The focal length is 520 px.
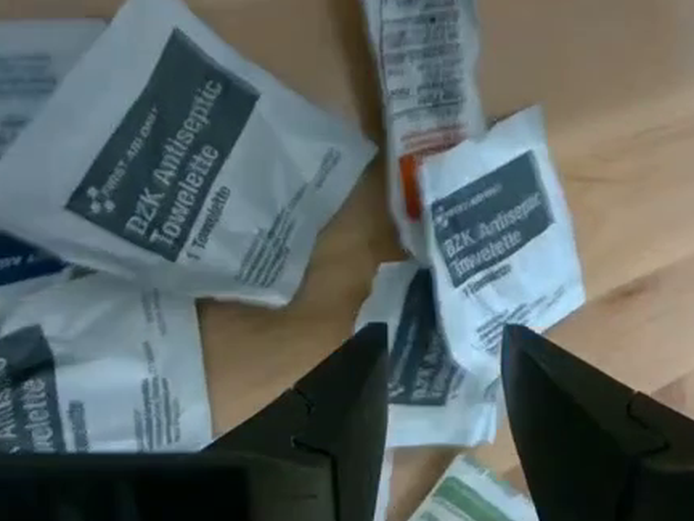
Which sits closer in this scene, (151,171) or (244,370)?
(151,171)

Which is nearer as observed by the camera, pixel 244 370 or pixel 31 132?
pixel 31 132

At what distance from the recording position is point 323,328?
0.393 ft

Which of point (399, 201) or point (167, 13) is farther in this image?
point (399, 201)

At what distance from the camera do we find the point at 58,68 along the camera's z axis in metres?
0.089

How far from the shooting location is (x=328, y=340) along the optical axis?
0.121m

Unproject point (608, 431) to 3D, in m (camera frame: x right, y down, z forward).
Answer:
(0.031, 0.021, 0.059)

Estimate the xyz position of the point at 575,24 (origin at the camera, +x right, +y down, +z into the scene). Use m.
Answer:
(0.056, -0.057, 0.121)

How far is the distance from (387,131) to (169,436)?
7.8 centimetres

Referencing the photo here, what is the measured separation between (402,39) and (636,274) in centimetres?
10.2

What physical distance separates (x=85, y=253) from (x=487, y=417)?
0.106 meters

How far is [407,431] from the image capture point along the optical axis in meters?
0.133

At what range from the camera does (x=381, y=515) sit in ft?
0.453

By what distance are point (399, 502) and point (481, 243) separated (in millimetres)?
74

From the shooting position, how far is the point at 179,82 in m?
0.093

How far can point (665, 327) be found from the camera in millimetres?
162

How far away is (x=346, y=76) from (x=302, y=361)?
63 mm

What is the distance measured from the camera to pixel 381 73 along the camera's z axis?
0.107m

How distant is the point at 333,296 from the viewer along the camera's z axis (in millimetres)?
119

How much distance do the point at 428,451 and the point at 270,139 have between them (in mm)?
91

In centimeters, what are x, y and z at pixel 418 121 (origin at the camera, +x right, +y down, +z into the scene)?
(1.6, -3.0, 11.2)
